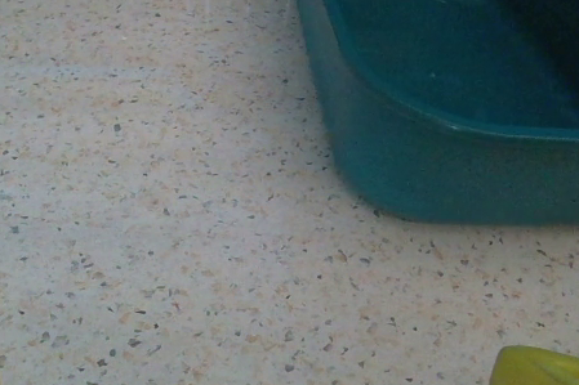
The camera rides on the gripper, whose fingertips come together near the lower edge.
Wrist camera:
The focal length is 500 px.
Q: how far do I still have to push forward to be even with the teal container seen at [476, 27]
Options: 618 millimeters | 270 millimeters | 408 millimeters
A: 270 millimeters
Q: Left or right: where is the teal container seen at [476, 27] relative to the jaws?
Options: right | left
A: right
